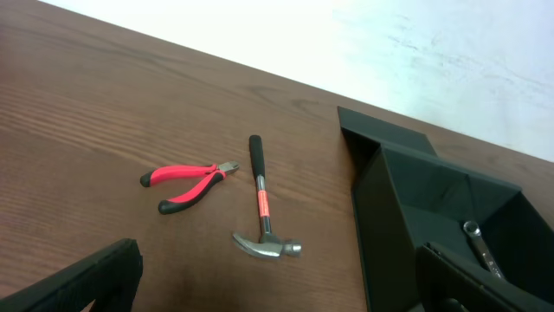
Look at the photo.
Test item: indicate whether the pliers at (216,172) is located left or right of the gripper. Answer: left
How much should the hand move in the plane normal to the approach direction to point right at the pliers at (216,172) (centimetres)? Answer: 7.0 centimetres to the left, then 8.3 centimetres down
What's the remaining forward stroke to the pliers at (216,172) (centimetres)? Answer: 20.7 centimetres
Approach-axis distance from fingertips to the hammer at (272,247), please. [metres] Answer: 0.131 metres
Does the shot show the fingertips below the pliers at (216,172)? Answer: yes
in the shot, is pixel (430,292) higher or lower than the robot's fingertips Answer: lower
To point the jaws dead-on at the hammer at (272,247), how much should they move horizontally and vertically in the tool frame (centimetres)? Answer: 0.6 centimetres to the left, then 12.2 centimetres down
